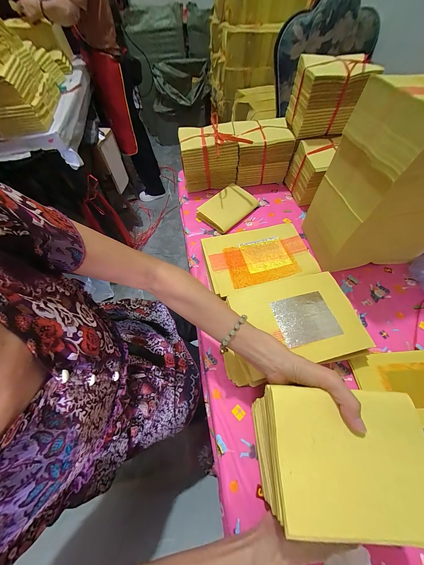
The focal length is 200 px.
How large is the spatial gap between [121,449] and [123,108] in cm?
174.6

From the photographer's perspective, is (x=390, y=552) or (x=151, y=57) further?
(x=151, y=57)

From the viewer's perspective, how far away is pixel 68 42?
1122mm

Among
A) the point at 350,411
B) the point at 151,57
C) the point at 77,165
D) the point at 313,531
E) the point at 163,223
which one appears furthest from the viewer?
the point at 151,57

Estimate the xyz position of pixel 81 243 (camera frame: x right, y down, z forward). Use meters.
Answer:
(-0.149, -0.045, 0.226)

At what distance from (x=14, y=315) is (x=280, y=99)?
5.066ft

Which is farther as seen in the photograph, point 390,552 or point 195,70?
point 195,70

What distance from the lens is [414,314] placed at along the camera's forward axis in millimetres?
437

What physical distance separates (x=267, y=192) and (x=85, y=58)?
1.397 meters

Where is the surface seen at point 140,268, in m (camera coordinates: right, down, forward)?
(-0.105, -0.020, 0.290)

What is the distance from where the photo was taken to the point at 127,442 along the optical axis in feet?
1.191

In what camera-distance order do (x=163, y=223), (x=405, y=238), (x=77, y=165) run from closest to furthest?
1. (x=405, y=238)
2. (x=77, y=165)
3. (x=163, y=223)

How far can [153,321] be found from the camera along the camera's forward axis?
1.875 feet

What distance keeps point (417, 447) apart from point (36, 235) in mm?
446

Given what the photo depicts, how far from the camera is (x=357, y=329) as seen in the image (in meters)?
0.360

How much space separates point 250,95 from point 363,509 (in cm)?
183.2

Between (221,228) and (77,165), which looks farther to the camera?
(77,165)

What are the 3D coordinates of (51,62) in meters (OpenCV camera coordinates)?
(-0.793, -1.088, 0.978)

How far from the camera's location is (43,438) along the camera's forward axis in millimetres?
179

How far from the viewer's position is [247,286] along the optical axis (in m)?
0.434

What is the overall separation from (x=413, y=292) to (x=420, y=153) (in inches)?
13.48

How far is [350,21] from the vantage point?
81.9 centimetres

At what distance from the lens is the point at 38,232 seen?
0.633 feet
